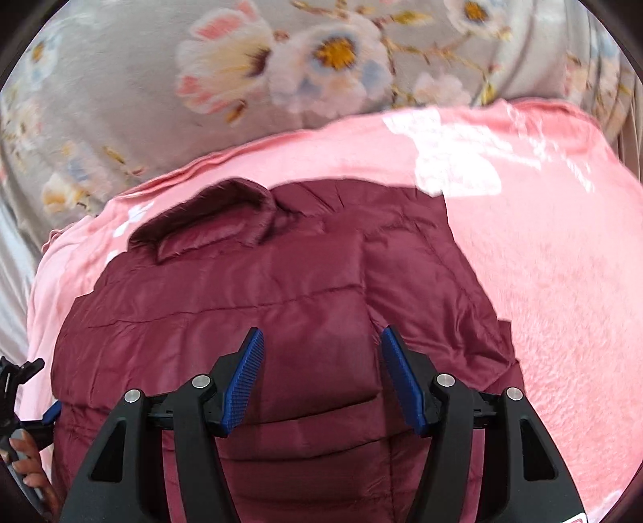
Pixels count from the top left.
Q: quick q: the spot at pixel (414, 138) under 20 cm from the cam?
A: nope
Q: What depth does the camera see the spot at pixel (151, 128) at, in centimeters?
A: Estimated at 32.0 cm.
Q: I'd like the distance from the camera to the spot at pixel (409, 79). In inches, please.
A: Approximately 13.7 in.
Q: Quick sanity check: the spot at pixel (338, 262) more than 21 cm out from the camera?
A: nope
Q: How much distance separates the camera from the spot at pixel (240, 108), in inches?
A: 13.4 in from the camera.
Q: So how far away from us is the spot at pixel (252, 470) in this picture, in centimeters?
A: Approximately 9.7 cm.
